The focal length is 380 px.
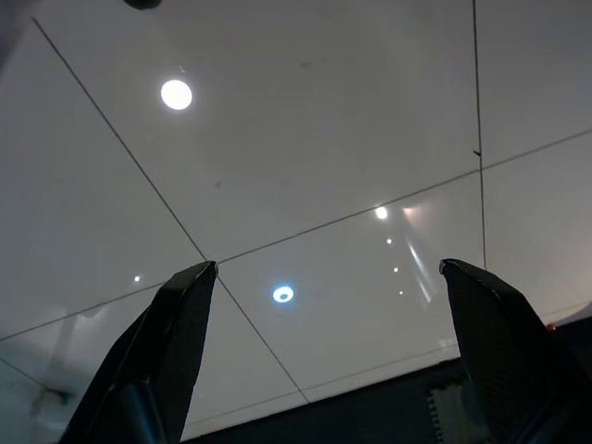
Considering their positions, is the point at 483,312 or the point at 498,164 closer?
the point at 483,312

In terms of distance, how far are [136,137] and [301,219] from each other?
1.103 feet

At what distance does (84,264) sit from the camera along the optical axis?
2.527ft

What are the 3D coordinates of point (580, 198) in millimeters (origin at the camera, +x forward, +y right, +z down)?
(814, 616, -52)

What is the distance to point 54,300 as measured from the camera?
80.9 cm

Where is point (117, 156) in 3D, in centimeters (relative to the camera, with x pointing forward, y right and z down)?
(63.9, -30.2, -11.1)

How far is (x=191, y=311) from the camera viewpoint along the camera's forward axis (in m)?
0.090

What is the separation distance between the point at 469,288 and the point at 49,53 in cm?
62.7

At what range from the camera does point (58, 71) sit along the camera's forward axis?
53.8 centimetres

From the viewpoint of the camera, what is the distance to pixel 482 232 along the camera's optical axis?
86.2 cm

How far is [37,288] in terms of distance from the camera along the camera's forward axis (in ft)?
2.601

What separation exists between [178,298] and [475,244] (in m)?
0.913

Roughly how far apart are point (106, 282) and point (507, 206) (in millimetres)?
865

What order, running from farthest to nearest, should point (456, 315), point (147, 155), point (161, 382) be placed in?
1. point (147, 155)
2. point (456, 315)
3. point (161, 382)

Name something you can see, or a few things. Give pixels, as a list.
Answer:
- glossy white tiled floor [306,138]

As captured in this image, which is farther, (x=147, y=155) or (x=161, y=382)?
(x=147, y=155)

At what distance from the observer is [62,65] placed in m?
0.533

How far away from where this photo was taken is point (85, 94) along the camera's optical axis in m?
0.564
